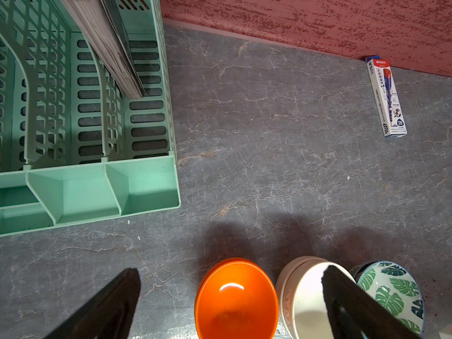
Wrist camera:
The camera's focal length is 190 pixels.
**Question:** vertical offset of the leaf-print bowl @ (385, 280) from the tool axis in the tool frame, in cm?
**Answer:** The TCP, moving up or down in the gripper's frame to center on the leaf-print bowl @ (385, 280), needs to go 23.1cm down.

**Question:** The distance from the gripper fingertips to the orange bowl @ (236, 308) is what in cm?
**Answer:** The fingertips are 24.6cm from the orange bowl @ (236, 308).

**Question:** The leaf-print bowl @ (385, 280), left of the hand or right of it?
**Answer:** Right, that's it.

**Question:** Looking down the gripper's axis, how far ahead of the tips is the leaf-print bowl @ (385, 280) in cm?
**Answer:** Still 15.3cm.

